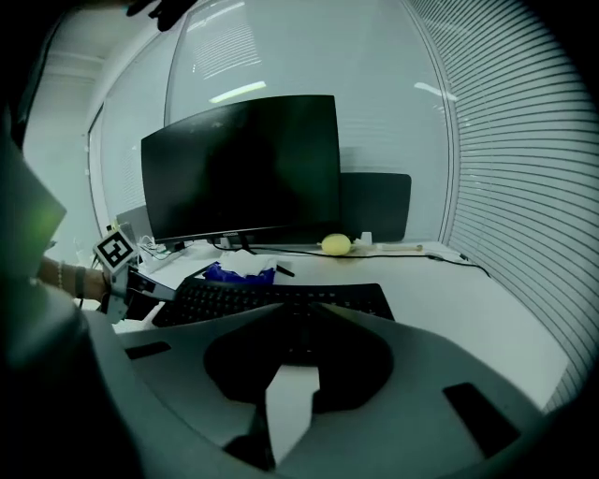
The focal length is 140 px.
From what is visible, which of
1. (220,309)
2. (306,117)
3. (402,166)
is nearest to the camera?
(220,309)

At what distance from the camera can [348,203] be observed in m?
0.44

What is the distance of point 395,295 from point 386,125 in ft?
1.74

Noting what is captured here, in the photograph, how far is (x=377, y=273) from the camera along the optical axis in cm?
33.7

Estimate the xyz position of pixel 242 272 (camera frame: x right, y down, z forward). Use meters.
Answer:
(-0.133, 0.087, 0.314)

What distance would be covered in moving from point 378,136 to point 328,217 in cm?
35.3

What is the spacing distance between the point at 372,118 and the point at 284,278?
59.1cm

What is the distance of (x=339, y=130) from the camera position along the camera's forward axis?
41.4cm

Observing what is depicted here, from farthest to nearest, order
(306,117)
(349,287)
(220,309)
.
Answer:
(306,117) > (349,287) > (220,309)

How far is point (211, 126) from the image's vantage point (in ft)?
0.92

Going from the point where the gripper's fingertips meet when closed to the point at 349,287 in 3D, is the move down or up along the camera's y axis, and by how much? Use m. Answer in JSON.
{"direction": "down", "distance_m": 0.044}

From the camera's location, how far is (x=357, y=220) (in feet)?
1.50

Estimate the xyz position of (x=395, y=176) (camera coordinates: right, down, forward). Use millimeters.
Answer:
(307, -191, 384)

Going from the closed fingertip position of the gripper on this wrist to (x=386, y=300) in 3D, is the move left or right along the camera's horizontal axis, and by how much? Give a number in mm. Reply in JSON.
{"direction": "right", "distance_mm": 153}

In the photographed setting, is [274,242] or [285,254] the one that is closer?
[285,254]

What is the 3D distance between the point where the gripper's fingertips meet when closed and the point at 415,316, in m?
0.25

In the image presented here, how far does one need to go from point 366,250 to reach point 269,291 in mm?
350

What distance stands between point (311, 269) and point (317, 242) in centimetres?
14.4

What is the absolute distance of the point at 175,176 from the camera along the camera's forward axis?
308mm

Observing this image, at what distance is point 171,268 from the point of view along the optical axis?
0.42m

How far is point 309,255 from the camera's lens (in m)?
0.45

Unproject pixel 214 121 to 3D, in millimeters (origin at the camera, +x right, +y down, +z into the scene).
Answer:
(-221, -301, 276)

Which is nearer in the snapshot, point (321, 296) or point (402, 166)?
point (321, 296)

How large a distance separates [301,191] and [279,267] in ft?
0.70

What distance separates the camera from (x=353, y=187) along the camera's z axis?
41.8 cm

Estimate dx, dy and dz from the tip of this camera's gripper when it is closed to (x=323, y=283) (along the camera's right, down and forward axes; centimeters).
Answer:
(6.4, 6.2, 22.1)
